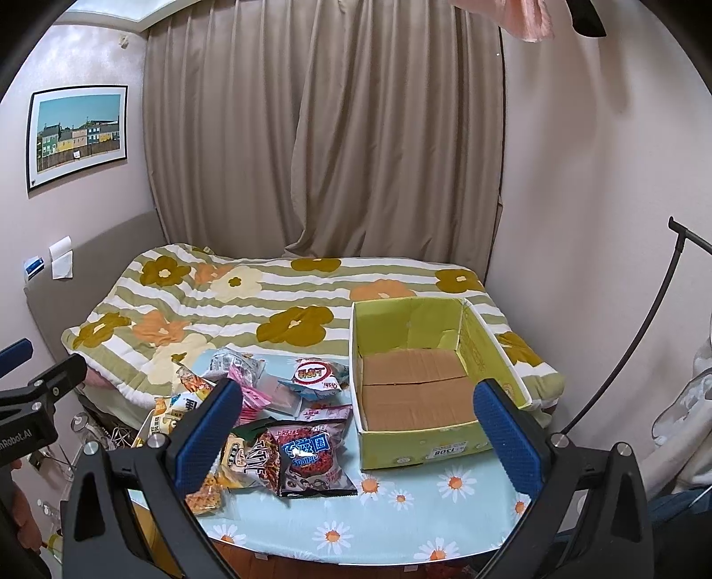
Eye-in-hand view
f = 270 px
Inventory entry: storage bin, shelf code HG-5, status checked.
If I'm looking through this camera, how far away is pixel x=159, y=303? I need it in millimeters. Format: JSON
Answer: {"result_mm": 1012}
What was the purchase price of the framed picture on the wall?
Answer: The photo cannot show that.
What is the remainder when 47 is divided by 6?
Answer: The remainder is 5 when 47 is divided by 6.
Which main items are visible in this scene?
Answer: Bed, curtains, framed picture, snack packages, open box, table
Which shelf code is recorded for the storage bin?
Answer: Shelf code HG-5
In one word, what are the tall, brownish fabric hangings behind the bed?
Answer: Curtains
